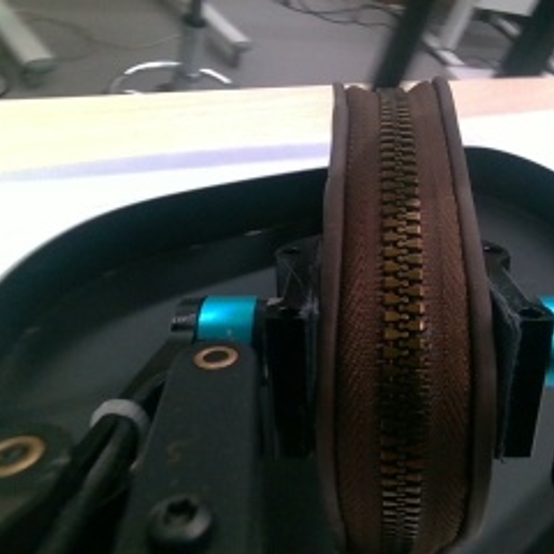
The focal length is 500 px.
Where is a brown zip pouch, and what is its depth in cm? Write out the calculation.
Location: (407, 382)
Edge pixels: (322, 316), (490, 316)
Apparent size = 490 − 322 = 168 px
Physical size ≈ 2.8 cm
Depth = focal length × physical size / apparent size = 500 × 2.8 / 168 = 8.3 cm
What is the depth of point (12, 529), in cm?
4.9
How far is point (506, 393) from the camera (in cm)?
8.3
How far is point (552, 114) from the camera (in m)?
0.416
